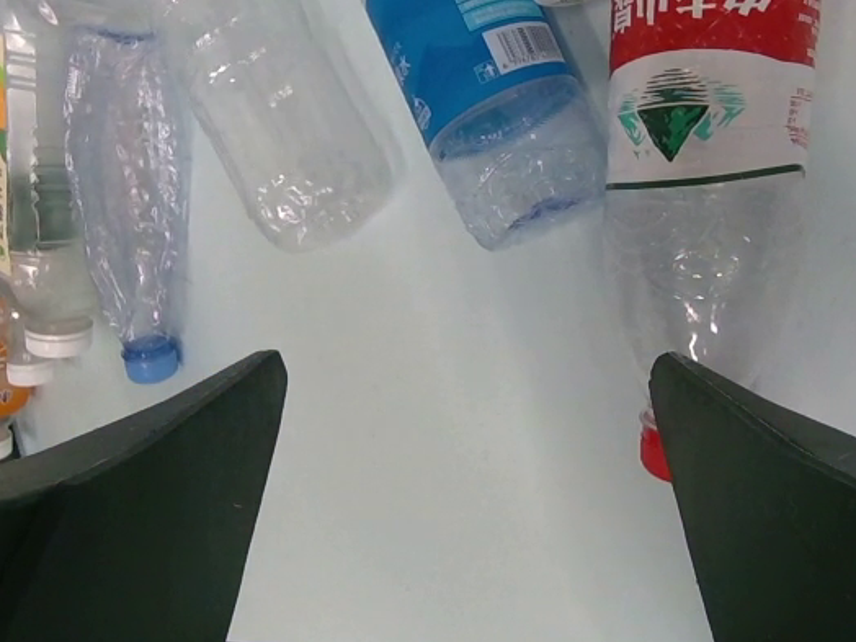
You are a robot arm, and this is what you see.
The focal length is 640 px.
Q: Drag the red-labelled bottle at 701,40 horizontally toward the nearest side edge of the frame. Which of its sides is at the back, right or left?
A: left
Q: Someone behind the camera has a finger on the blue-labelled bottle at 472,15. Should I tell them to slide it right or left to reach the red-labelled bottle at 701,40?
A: right
